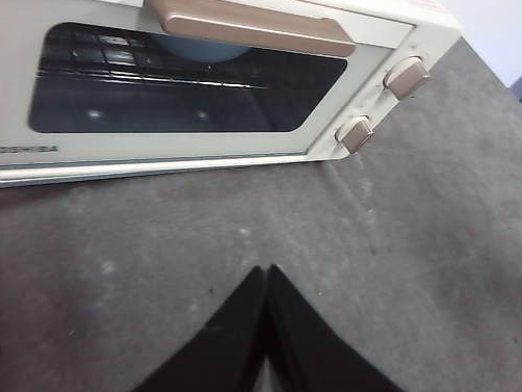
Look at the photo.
### Measure how far the beige handle seen at [248, 22] sits above or below the gripper's centerline in the wrist view.
(A) 5.4 cm up (B) 5.4 cm down
(A)

### how much further does the gripper need to advance to be level with the beige handle seen at [248, 22]
(A) 16.5 cm (B) 1.7 cm (C) 7.8 cm (D) 3.7 cm
(A)

### left or right for the beige handle seen at [248, 22]
(A) left (B) right
(A)

